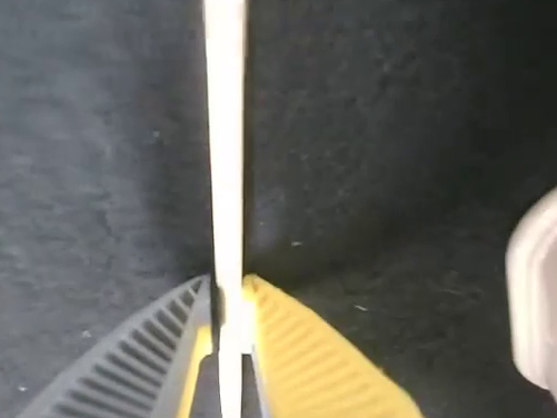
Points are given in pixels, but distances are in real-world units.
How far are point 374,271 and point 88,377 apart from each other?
6.4 cm

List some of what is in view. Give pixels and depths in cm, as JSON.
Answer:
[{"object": "black cloth", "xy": [35, 117], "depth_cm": 8.3}]

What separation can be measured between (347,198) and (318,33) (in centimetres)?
3.3

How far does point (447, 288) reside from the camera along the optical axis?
0.119 metres

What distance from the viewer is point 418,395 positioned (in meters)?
0.141

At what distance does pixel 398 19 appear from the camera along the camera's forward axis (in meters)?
0.085

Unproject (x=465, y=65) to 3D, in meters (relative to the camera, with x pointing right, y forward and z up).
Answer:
(0.032, 0.090, 0.025)

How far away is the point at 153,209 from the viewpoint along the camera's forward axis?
0.097 meters

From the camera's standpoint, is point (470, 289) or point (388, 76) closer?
point (388, 76)

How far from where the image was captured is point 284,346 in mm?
103

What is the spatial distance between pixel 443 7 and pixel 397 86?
14 mm

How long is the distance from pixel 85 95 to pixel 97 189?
0.018 metres

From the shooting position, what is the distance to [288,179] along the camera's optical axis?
10.0cm

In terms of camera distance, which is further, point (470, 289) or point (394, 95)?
point (470, 289)

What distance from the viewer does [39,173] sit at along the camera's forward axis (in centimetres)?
9.0

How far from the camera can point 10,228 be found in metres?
0.096

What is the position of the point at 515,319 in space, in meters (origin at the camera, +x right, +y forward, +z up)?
(0.056, 0.125, -0.026)
